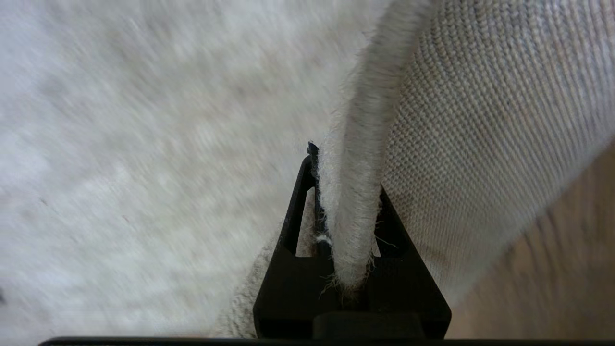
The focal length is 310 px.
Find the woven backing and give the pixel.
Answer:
(480, 120)

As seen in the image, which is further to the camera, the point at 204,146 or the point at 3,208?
the point at 3,208

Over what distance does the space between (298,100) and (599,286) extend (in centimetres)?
38.1

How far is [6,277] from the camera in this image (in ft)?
1.555

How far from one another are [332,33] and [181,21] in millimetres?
124

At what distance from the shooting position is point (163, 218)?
1.209 feet

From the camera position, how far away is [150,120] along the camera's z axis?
30.5cm

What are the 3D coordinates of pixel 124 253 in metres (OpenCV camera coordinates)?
(-0.244, 0.101, 0.408)

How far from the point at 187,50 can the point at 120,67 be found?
0.228 feet

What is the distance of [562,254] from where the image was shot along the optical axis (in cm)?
31.9

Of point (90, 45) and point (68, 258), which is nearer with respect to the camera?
point (90, 45)

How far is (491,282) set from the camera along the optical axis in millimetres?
347

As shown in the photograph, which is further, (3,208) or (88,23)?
(3,208)

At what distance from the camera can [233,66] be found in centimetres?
26.8

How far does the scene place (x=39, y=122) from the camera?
323 mm

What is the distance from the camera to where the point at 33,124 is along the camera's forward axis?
1.068 feet

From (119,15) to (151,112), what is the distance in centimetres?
8.4

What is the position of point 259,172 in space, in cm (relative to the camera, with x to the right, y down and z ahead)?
(-5.0, -0.4, 31.9)
